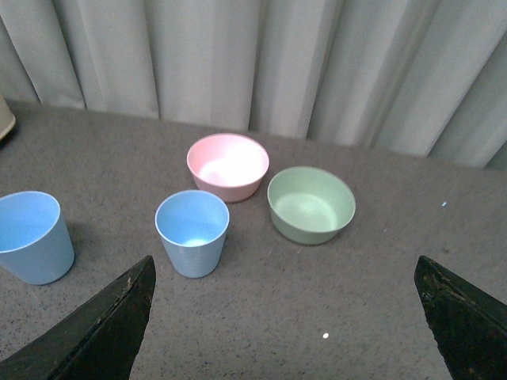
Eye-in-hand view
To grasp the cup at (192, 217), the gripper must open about 2.8 inches.
